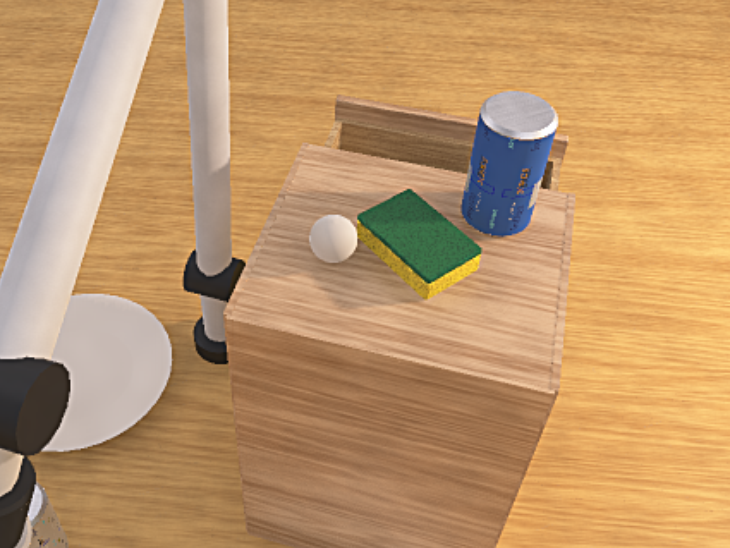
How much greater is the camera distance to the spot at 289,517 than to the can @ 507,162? 230 mm.
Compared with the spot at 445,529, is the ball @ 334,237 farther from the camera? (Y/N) N.
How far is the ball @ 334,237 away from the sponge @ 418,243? 75 mm.
